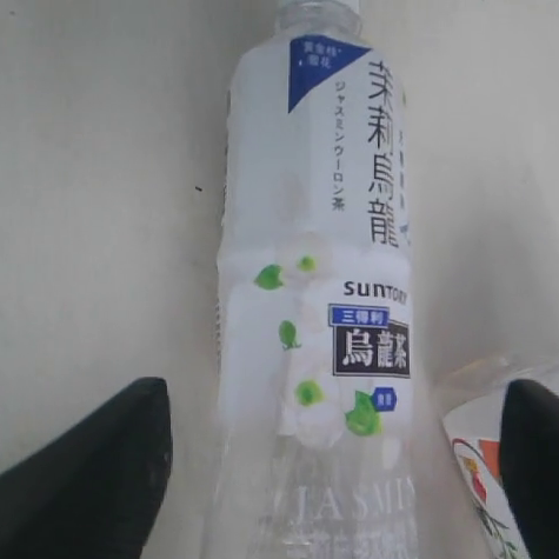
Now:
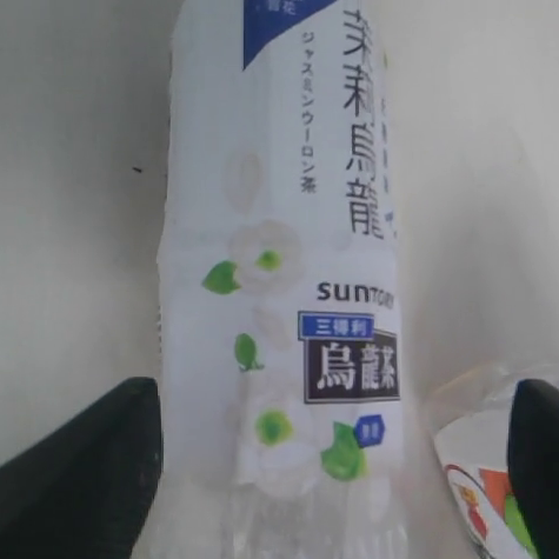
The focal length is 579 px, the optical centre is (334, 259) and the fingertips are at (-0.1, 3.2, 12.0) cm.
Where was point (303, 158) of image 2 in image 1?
[334, 182]
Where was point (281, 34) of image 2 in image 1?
[319, 84]
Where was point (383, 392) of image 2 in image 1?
[395, 370]
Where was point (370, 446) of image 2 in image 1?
[384, 411]
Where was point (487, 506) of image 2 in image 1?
[487, 474]
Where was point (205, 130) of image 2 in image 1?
[258, 160]
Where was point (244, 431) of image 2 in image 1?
[286, 395]
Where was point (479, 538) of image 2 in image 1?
[480, 502]
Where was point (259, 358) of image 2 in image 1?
[298, 339]
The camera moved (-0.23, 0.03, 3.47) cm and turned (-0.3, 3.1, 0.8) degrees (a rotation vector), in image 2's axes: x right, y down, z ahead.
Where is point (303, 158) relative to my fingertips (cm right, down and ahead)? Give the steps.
Match in image 1: (334, 182)
Lens distortion: small
Without the rotation = (334, 182) rotated by (0.3, -3.1, -0.8) degrees = (302, 179)
Disparity in y = 179 - 158 = 21 px
Pixels from centre = 179 - 259 = -80 px
Depth = (focal length · move down - pixels from centre · move ahead) / disparity = (579 · 0.03 - (-80) · 3.47) / 21 = (17.37 - (-277.6)) / 21 = 294.97 / 21 = 14.0 cm
Right of the camera = (x - centre x) · depth / focal length = (303 - 334) · 14.0 / 579 = -0.7 cm
Down from the camera = (y - centre y) · depth / focal length = (158 - 259) · 14.0 / 579 = -2.4 cm
From the fingertips = (right, down, depth) - fingertips = (-0.7, -2.4, 14.0) - (-0.1, 3.2, 12.0) = (-0.6, -5.6, 2.0) cm
Between the fingers? no
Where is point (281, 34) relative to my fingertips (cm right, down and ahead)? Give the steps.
Match in image 1: (319, 84)
Lens distortion: small
Without the rotation = (319, 84) rotated by (0.3, -3.1, -0.8) degrees = (285, 81)
Disparity in y = 81 - 34 = 47 px
Pixels from centre = 81 - 259 = -178 px
Depth = (focal length · move down - pixels from centre · move ahead) / disparity = (579 · 0.03 - (-178) · 3.47) / 47 = (17.37 - (-617.66)) / 47 = 635.03 / 47 = 13.5 cm
Right of the camera = (x - centre x) · depth / focal length = (281 - 334) · 13.5 / 579 = -1.2 cm
Down from the camera = (y - centre y) · depth / focal length = (34 - 259) · 13.5 / 579 = -5.2 cm
From the fingertips = (right, down, depth) - fingertips = (-1.2, -5.2, 13.5) - (-0.1, 3.2, 12.0) = (-1.1, -8.4, 1.5) cm
Between the fingers? no
